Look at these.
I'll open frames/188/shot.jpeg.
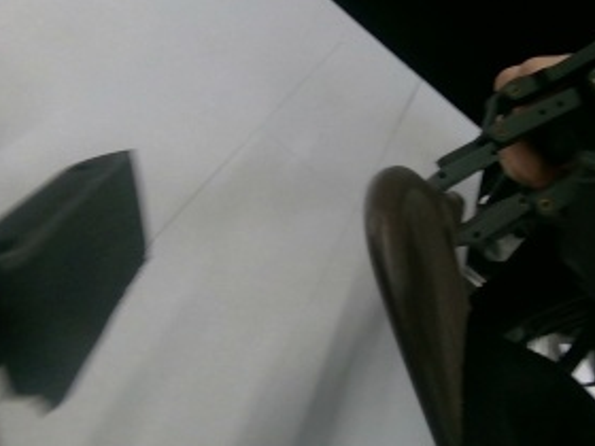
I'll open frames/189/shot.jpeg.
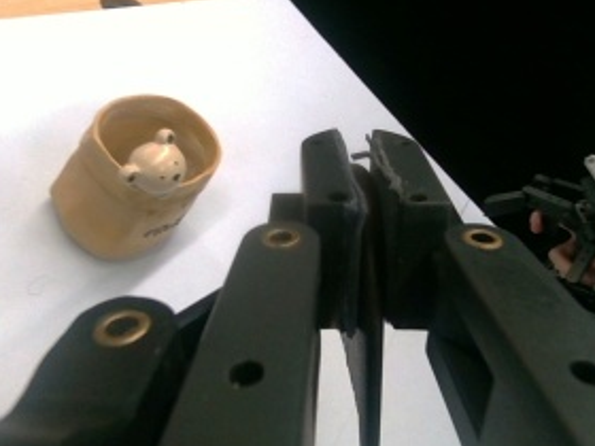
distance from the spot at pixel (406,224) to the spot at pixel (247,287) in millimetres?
33 mm
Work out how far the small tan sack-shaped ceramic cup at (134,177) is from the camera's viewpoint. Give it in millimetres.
231 mm
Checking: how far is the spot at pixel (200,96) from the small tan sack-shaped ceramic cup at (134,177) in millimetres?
221 mm
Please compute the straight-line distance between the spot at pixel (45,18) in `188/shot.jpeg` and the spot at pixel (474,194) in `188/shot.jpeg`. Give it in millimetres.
367 mm
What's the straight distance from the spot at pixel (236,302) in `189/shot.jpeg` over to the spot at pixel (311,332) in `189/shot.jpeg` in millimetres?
12 mm
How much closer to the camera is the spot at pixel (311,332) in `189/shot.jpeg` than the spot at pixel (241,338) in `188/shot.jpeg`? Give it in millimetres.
179 mm
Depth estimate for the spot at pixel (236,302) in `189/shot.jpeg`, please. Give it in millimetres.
67 mm
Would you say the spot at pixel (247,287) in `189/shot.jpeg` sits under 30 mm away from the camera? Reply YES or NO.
NO
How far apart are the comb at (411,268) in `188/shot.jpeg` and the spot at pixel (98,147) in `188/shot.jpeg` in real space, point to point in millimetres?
220 mm
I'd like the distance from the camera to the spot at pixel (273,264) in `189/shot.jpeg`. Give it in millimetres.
76 mm
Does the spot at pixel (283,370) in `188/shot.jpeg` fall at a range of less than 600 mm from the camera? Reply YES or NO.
YES
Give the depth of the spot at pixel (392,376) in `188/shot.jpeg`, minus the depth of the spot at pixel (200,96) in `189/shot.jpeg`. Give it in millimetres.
-150 mm
